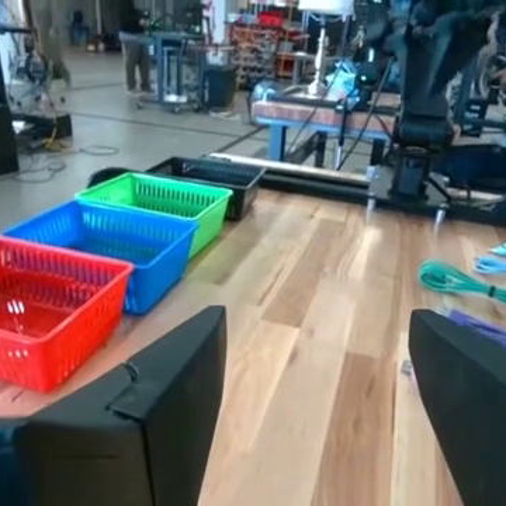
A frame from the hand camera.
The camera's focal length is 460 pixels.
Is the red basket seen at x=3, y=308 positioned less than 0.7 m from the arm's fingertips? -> Yes
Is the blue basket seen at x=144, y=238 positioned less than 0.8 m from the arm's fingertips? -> Yes
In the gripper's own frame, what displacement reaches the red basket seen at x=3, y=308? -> 0.255 m left, 0.123 m down and 0.262 m forward
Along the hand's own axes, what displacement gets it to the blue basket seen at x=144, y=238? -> 0.158 m left, 0.092 m down and 0.372 m forward
